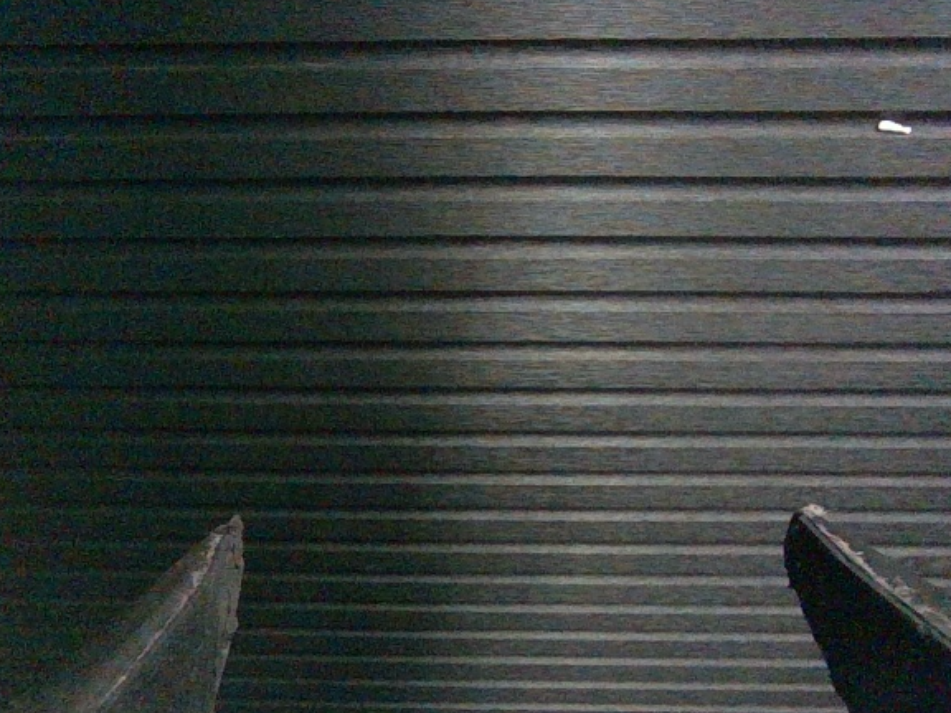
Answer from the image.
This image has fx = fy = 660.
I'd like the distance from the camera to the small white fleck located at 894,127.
23.7 cm
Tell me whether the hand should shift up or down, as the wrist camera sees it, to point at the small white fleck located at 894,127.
Up
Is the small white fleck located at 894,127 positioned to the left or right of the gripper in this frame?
Right
